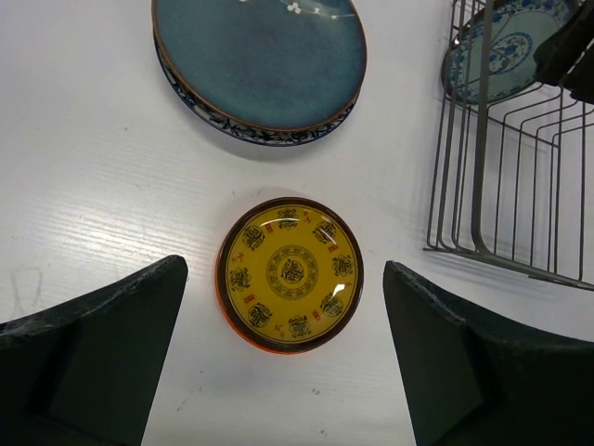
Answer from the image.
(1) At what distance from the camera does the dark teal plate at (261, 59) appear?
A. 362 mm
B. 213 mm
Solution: A
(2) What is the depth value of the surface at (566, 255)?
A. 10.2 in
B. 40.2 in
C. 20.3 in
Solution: C
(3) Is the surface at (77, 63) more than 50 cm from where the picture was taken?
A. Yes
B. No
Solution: B
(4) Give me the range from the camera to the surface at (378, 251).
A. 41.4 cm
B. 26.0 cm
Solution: A
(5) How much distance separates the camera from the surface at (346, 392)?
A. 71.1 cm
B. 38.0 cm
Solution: B
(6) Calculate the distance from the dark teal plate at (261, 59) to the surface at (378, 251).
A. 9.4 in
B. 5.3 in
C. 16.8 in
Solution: A
